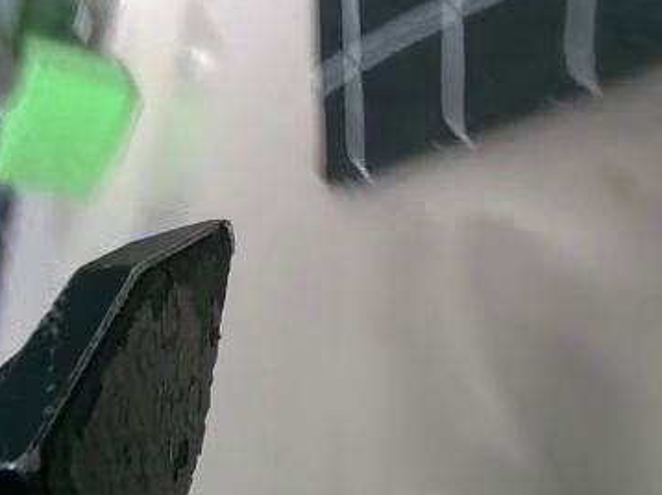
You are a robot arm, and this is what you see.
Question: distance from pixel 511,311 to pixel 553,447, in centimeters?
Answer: 2.6 cm

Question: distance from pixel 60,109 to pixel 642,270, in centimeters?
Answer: 35.5 cm

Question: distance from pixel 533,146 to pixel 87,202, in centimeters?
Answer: 37.3 cm

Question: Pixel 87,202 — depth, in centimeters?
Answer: 45.8 cm

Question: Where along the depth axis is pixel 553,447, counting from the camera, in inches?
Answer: 4.9 in

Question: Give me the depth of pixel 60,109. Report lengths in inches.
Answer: 15.7 in

